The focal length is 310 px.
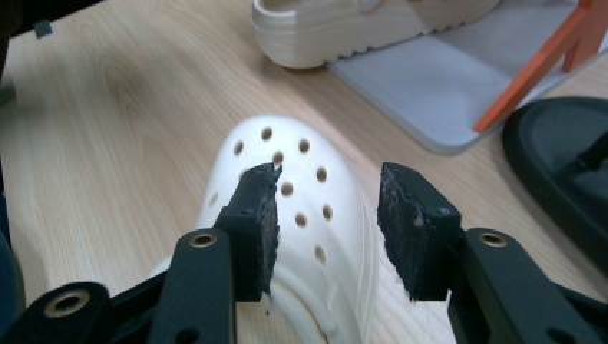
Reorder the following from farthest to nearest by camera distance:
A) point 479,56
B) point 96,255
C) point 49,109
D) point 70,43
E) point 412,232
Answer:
point 70,43 → point 49,109 → point 479,56 → point 96,255 → point 412,232

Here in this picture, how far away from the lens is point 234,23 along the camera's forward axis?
15.22 inches

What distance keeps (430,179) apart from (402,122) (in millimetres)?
55

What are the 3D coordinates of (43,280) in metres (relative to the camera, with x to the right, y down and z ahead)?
(-0.187, 0.078, 0.223)

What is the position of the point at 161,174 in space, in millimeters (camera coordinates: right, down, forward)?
(-121, 2, 265)

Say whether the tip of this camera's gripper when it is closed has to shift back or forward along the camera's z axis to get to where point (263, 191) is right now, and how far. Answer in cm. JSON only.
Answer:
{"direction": "back", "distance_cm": 2.9}

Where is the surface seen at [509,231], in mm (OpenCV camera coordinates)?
(135, 39, 202)

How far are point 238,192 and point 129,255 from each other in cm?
18.8

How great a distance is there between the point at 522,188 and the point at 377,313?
0.447 feet

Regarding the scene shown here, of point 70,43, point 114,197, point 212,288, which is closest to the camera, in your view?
point 212,288

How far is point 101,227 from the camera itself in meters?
0.242

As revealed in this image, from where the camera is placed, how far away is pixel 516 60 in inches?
10.92

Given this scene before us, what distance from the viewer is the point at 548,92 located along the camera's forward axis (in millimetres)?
260

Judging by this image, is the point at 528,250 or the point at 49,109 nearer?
the point at 528,250

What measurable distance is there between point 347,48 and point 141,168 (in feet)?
0.715

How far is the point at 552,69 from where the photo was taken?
262 mm

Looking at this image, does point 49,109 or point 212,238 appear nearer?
point 212,238

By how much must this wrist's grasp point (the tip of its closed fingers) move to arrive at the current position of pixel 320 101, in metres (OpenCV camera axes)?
(0.007, -0.072, 0.179)

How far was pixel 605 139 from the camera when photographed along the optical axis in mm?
190

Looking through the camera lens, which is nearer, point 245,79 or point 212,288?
point 212,288

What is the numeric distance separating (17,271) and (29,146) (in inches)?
5.43

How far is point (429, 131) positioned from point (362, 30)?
11.7 centimetres

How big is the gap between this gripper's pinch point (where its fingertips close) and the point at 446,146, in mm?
159

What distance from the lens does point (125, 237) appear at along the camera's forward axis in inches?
9.24

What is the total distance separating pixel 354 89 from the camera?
29.1 centimetres

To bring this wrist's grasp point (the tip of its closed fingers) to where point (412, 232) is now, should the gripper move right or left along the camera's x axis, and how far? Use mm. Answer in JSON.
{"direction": "right", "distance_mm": 19}

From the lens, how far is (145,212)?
0.245m
